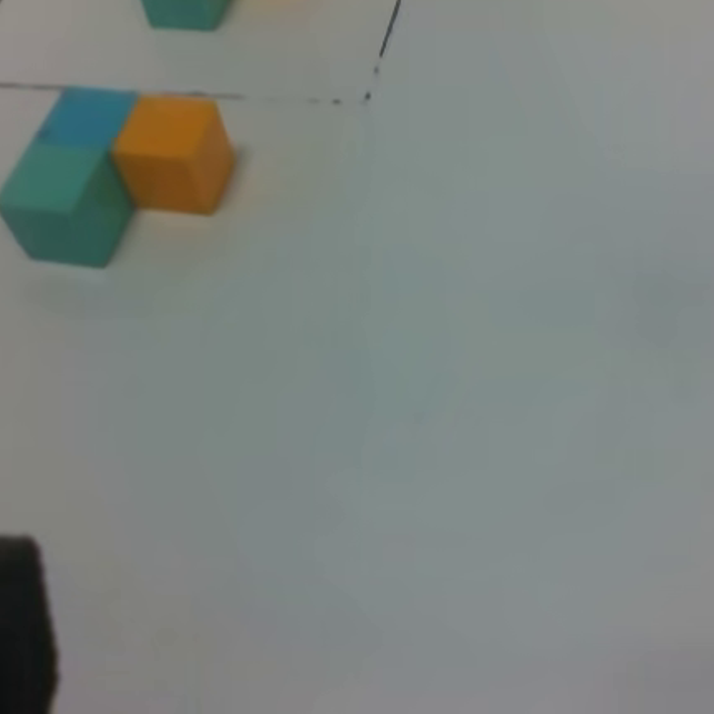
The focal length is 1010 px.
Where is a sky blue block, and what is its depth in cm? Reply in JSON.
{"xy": [86, 118], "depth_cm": 46.9}
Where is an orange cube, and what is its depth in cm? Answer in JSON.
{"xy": [174, 158], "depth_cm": 44.7}
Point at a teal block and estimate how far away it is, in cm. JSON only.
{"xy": [63, 201], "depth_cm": 43.8}
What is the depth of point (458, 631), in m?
0.351
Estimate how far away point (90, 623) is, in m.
0.363
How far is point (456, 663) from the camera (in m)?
0.344
